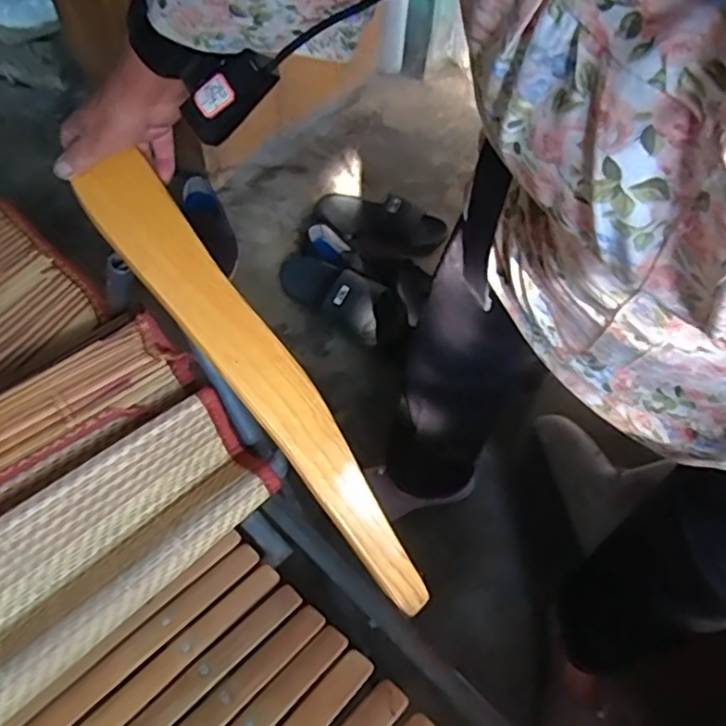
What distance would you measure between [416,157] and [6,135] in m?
1.056

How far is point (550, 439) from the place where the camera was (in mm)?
957

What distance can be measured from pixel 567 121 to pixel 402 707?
0.430 m

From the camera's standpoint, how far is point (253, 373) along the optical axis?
0.530 m

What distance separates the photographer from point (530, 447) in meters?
0.993

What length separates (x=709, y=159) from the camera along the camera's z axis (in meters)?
0.186

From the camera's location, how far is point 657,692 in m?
0.890

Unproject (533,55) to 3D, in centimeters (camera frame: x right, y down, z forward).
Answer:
(5.4, -9.8, 20.3)

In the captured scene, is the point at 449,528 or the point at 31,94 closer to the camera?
the point at 449,528

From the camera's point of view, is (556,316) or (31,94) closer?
(556,316)

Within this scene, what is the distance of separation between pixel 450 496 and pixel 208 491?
17.78 inches

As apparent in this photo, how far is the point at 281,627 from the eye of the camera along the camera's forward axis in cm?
54.5

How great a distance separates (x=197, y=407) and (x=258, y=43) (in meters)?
0.335

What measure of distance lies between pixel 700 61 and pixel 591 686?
0.836 m

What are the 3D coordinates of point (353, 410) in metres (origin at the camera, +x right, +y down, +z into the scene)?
(-0.017, 0.084, 1.122)

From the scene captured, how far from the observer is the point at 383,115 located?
1.634 metres

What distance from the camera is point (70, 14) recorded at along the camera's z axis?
1.225m

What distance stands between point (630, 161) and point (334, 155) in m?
1.394

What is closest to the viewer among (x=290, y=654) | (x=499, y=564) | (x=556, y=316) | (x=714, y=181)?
(x=714, y=181)

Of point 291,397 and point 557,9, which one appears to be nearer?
point 557,9

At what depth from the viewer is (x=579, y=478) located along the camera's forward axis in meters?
0.900

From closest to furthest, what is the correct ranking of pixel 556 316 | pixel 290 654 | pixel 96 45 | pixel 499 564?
pixel 556 316
pixel 290 654
pixel 499 564
pixel 96 45

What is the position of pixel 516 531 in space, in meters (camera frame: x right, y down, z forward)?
(0.226, 0.249, 0.941)
